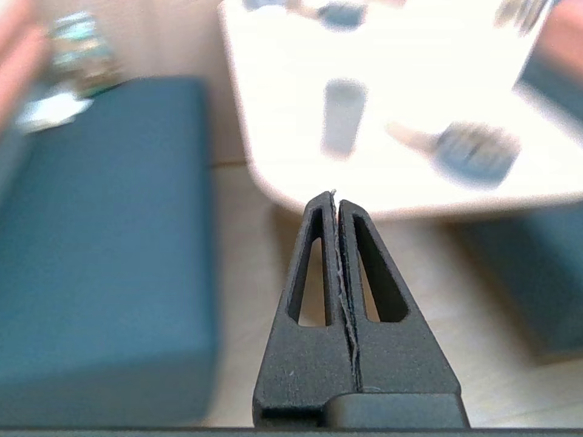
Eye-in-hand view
Seen from the camera, the cup at (x=344, y=117) lies at a depth of 609 mm.
Seen from the camera, the point at (x=204, y=135) lies at a depth of 1273 mm.
Seen from the camera, the point at (x=445, y=175) lies at a depth of 641 mm.
